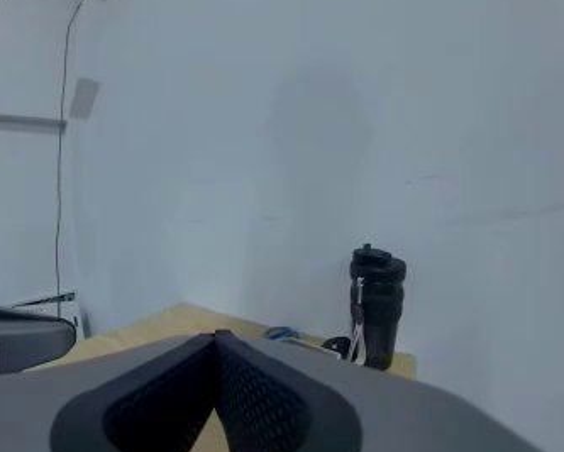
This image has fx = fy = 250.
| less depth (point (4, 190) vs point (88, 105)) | Point (4, 190) |
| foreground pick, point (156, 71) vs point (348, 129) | Point (348, 129) |
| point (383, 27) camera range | 390 mm |
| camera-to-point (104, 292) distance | 905 mm |
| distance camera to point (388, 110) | 415 mm |
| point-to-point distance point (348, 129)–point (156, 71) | 627 mm |
